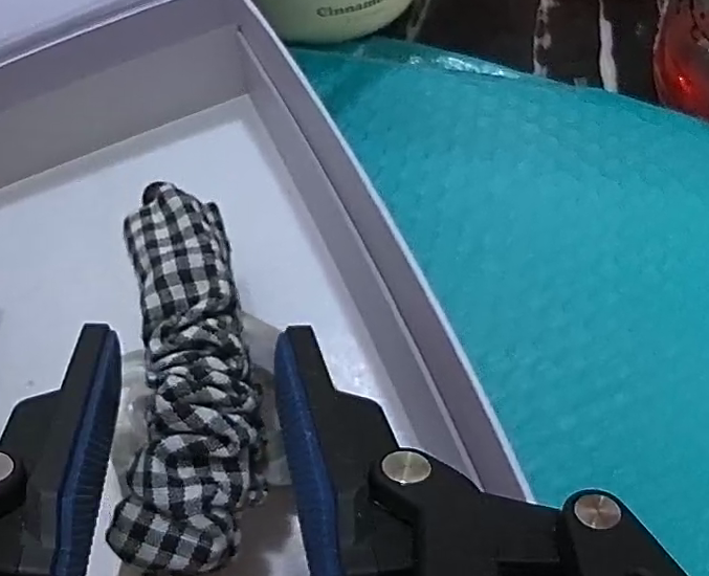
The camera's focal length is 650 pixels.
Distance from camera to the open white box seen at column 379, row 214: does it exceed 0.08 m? yes
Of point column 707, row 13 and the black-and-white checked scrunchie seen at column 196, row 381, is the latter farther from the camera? no
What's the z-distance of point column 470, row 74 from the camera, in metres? about 0.23 m
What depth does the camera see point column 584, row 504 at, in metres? about 0.08 m
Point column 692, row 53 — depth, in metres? about 0.21 m
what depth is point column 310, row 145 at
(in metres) about 0.18 m
